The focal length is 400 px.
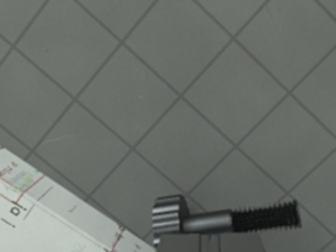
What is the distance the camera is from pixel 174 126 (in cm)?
13.5

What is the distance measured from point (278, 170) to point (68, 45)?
0.081 metres

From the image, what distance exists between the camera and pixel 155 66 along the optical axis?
5.16 inches

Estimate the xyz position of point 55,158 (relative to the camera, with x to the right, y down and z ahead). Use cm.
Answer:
(-3.9, 1.2, 14.5)

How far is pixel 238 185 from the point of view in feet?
0.449

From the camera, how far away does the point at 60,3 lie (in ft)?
0.430

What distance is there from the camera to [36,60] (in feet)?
0.448

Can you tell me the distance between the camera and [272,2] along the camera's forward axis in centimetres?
12.1

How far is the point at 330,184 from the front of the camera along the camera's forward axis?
0.132m

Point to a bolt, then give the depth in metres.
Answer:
[221, 221], 0.124 metres

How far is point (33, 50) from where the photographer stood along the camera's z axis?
136mm

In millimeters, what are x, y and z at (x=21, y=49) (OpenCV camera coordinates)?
(-47, -24, 137)
